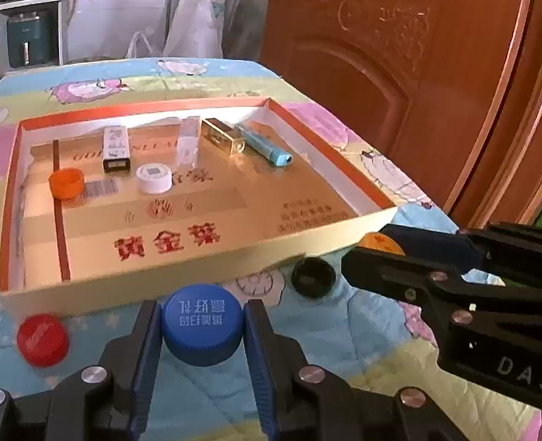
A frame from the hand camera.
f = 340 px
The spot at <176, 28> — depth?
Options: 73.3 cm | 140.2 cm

140.2 cm

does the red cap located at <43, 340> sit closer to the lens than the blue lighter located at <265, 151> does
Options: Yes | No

Yes

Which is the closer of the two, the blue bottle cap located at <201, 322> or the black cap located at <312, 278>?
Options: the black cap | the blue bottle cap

the blue bottle cap

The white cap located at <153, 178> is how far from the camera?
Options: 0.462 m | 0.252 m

0.252 m

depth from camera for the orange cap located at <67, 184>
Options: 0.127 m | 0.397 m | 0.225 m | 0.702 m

0.225 m

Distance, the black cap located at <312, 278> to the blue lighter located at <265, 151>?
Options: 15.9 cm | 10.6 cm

15.9 cm

